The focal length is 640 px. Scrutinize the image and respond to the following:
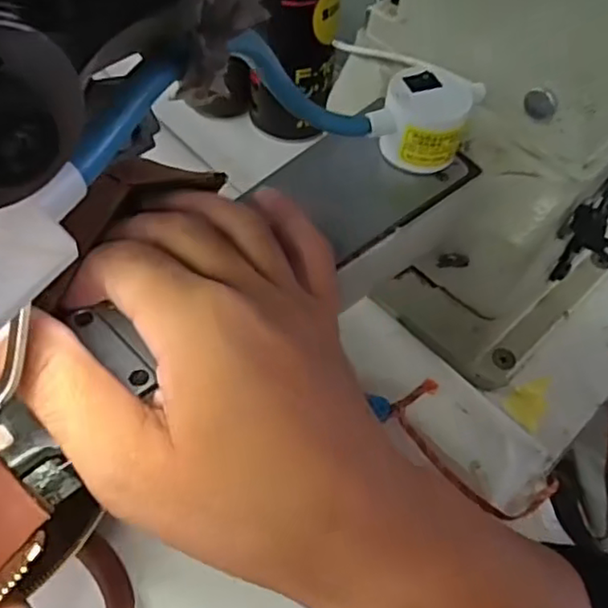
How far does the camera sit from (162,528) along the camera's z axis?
0.558 ft

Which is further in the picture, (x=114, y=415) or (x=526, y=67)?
(x=526, y=67)

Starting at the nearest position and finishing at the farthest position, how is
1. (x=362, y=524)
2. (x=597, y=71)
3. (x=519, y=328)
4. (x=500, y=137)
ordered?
(x=362, y=524) < (x=597, y=71) < (x=500, y=137) < (x=519, y=328)

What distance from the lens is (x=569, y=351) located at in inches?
16.69

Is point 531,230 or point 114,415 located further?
point 531,230

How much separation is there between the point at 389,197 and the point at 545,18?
97mm

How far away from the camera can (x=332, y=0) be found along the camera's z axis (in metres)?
0.43

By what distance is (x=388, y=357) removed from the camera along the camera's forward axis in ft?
1.24

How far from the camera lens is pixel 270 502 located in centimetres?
17.0

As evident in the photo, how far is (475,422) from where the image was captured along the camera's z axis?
1.180 feet

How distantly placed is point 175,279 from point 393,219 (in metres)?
0.12

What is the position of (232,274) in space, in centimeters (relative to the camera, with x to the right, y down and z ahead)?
(-2.3, -1.0, 20.8)

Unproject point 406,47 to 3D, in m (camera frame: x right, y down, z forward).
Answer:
(0.052, -0.128, 0.321)

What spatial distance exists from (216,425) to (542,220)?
20.7 cm

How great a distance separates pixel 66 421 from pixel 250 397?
0.165 feet

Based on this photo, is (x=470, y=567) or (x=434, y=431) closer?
(x=470, y=567)

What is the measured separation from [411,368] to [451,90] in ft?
0.55

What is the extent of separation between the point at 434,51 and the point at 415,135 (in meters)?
0.07

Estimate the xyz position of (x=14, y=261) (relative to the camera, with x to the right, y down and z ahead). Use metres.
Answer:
(-0.048, -0.007, 0.109)

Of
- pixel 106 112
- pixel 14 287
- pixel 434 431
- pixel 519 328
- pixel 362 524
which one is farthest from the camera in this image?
pixel 519 328

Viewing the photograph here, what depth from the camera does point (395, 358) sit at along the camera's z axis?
378 mm

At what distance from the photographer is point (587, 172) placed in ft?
0.96

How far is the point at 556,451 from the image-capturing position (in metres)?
0.39
